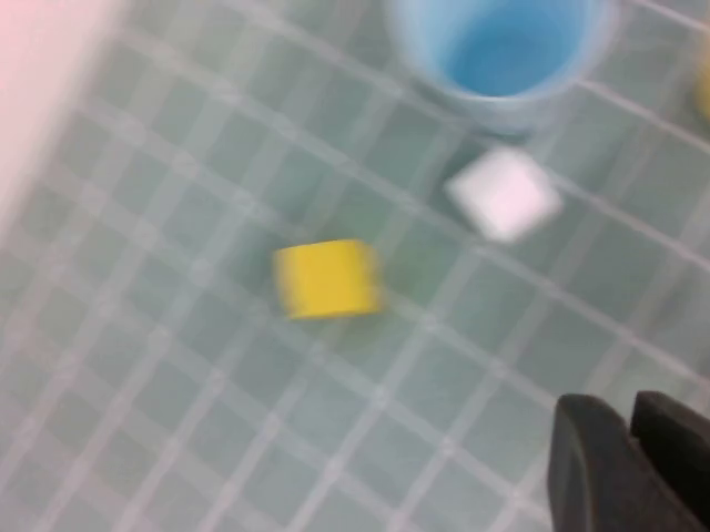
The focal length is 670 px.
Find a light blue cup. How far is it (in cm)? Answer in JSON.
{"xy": [504, 60], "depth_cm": 36.7}
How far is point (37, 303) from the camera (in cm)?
43.3
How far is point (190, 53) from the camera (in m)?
0.420
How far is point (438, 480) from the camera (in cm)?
35.2
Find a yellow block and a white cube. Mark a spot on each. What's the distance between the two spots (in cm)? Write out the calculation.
Yellow block: at (326, 277), depth ≈ 34.4 cm
White cube: at (504, 193), depth ≈ 32.4 cm
Gap across the image ≈ 9.5 cm
Depth gap = 34.4 − 32.4 = 2.0 cm
Straight-line distance = √(gap across the image² + depth gap²) = √(9.5² + 2.0²) = 9.7 cm
